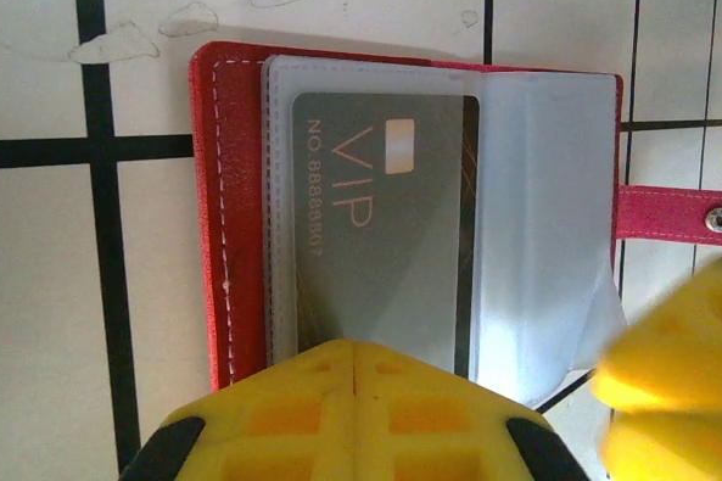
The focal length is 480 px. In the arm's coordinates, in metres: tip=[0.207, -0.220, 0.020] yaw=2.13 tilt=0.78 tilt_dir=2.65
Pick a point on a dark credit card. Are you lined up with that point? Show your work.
Dark credit card: at (380, 225)
Where the gripper would land if lowered straight down: (310, 346)
Gap right in the image ≈ 0.008 m
Gap up in the image ≈ 0.027 m
Image right, in the arm's axes = (cos(yaw), sin(yaw)) = (cos(2.13), sin(2.13)) = (-0.531, 0.848)
Image up, in the arm's axes = (-sin(yaw), cos(yaw)) = (-0.848, -0.531)
Move = gap right * image right + gap up * image up = 0.008 * (-0.531, 0.848) + 0.027 * (-0.848, -0.531) = (-0.027, -0.008) m
Goal = tip + move = (0.207, -0.220) + (-0.027, -0.008) = (0.180, -0.228) m
Distance to move = sqrt((-0.027)^2 + (-0.008)^2) = 0.028 m
Lined up (within 0.02 m)? 0.028 >= 0.02, so no
